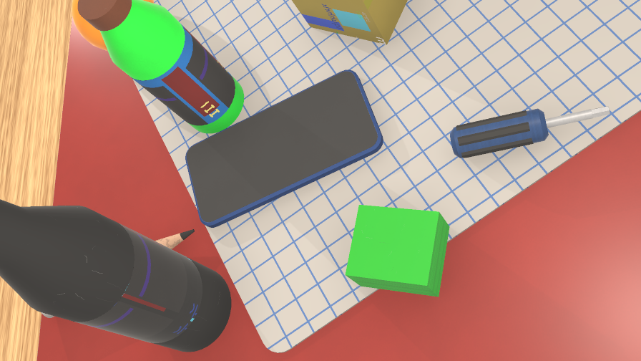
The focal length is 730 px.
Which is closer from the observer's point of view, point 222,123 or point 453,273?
point 453,273

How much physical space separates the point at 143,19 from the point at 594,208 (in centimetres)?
29.9

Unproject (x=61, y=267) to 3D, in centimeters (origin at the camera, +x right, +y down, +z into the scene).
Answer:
(-12.9, 4.3, 36.2)

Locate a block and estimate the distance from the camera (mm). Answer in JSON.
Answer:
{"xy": [398, 249], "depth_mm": 435}

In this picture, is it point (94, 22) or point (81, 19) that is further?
point (81, 19)

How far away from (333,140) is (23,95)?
4.096ft

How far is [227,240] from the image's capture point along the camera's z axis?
51.7 cm

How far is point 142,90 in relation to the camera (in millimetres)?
598

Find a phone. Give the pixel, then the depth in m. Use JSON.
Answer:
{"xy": [282, 148], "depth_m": 0.518}

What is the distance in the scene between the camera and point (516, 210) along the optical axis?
0.45 meters

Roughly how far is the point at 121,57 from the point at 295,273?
181 millimetres

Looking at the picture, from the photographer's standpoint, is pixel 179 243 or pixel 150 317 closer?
pixel 150 317

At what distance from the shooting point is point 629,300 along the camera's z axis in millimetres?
409

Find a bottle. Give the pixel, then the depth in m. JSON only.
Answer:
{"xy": [167, 61], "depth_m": 0.472}

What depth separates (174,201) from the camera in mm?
548

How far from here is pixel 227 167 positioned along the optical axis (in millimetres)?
529

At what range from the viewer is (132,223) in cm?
55.6

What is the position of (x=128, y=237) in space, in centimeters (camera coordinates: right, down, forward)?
(-10.7, 3.2, 40.5)

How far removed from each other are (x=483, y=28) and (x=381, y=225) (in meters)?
0.16

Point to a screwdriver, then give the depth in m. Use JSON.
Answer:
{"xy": [511, 130], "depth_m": 0.446}

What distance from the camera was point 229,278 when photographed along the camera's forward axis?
0.51 metres
